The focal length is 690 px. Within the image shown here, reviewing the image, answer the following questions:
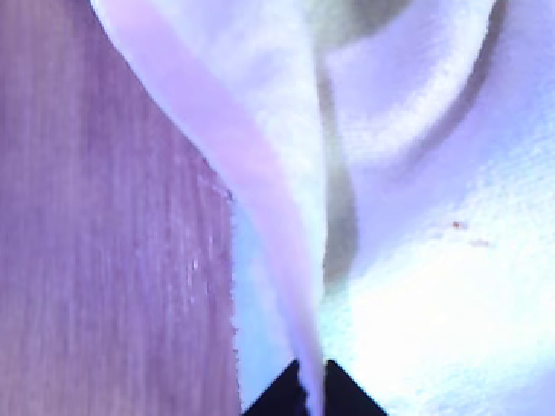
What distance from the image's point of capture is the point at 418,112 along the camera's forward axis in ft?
0.507

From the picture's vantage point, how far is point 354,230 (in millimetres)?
152

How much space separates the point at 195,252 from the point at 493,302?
0.071m

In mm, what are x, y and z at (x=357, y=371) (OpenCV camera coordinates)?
(17, 35, 145)

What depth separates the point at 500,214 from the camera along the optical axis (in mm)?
146

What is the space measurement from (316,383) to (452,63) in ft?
0.255

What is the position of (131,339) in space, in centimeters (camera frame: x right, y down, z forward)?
(-3.5, 3.1, 16.6)

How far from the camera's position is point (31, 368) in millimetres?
166

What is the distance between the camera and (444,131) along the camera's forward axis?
0.155 meters

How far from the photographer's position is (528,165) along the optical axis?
0.147 m

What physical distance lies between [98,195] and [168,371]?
0.048 metres

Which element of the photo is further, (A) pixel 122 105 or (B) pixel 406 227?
(A) pixel 122 105

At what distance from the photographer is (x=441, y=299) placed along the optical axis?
0.480 feet

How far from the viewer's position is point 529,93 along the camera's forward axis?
0.494 ft

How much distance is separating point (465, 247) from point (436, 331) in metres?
0.019

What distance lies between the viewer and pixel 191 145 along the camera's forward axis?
0.177 metres

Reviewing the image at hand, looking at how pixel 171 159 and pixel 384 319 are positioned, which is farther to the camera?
pixel 171 159

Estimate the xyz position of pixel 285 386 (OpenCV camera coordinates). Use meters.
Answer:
(0.001, 0.030, 0.115)

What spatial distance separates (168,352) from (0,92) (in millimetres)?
82

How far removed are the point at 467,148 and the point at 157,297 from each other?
0.265 feet

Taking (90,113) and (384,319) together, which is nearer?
(384,319)
